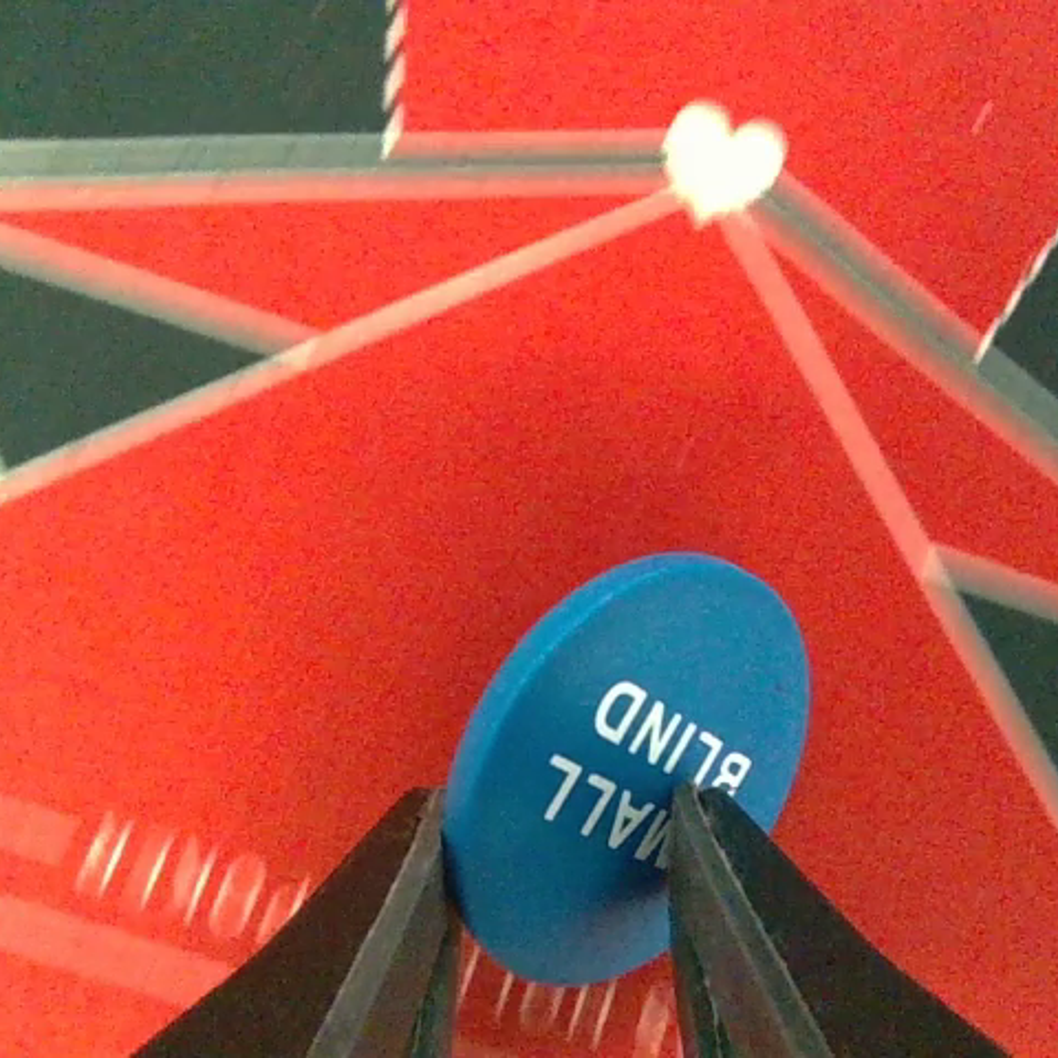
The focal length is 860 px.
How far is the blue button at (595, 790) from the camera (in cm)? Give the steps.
True span ≈ 4.7 cm
Opposite edges: (473, 933), (769, 589)
Apparent span = sqrt((769 - 473)^2 + (933 - 589)^2) = 454 px
Depth = focal length * true span / apparent span = 860 * 4.7 / 454 = 8.9 cm
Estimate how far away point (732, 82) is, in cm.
12.3
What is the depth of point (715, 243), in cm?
11.9
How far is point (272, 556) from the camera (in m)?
0.108
